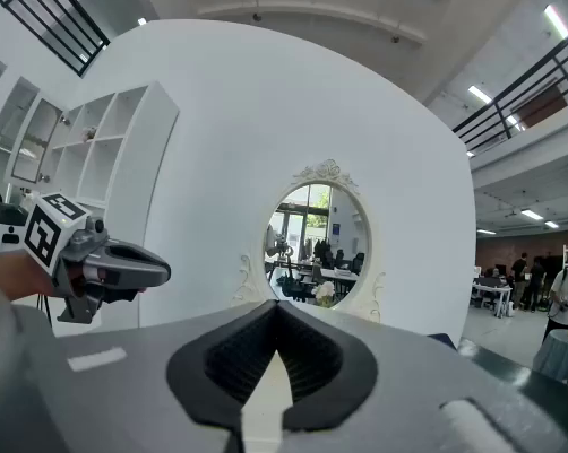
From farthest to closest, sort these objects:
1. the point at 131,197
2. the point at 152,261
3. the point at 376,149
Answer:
the point at 376,149, the point at 131,197, the point at 152,261

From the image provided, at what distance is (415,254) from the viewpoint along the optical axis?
678 millimetres

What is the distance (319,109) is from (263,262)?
774 millimetres

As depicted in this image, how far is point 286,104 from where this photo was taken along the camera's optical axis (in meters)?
0.735

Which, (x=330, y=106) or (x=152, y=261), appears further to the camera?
(x=330, y=106)

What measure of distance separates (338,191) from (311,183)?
0.142m

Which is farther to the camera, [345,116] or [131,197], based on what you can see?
[345,116]

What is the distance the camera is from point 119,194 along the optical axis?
0.521 meters

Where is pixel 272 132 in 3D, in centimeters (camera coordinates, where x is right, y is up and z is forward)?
(-5.3, 43.3, 72.4)

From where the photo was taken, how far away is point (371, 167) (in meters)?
0.702

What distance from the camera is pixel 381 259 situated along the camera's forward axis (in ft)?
2.183

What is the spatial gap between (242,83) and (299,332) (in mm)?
1106

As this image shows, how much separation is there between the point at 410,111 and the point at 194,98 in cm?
124.7

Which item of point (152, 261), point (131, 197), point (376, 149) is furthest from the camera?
point (376, 149)

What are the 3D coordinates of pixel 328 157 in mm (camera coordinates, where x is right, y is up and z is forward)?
(197, 302, 706)

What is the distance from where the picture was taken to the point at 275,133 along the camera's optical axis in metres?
0.723

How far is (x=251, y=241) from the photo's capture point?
0.686m

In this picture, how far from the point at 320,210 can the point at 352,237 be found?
7.52 inches

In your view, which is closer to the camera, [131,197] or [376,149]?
[131,197]

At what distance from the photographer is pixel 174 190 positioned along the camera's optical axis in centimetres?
71.5

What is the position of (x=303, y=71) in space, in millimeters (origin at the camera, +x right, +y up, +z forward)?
(119, 871, 757)

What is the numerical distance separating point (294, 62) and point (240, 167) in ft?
2.466

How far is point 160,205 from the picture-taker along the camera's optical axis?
710 mm
